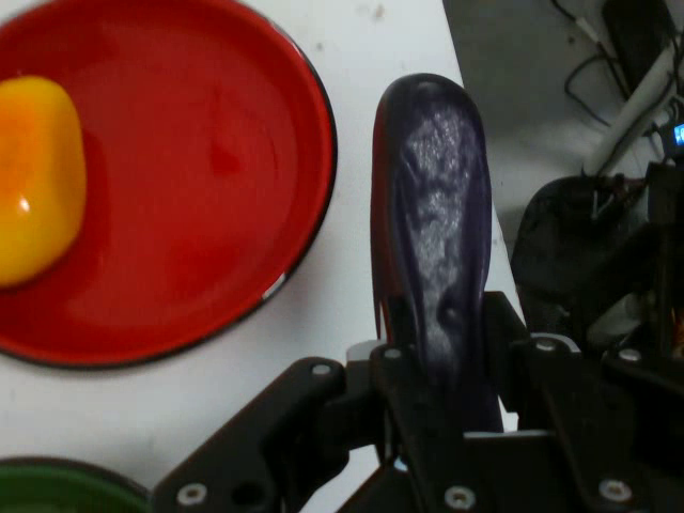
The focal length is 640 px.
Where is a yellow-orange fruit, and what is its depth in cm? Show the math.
Position in the image: (33, 181)
Edges: (43, 78), (43, 270)
Size in the image = 270 - 78 = 192 px
Real size ~ 11.2 cm
Depth = focal length * real size / size in the image = 640 * 11.2 / 192 = 37.3 cm
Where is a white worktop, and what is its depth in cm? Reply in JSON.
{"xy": [353, 65], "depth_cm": 41.0}
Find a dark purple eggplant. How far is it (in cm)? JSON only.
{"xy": [434, 234], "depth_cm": 18.8}
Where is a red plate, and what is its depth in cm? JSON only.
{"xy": [202, 181], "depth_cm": 39.2}
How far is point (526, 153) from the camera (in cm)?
112.7
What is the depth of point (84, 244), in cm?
37.9
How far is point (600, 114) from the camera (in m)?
1.158
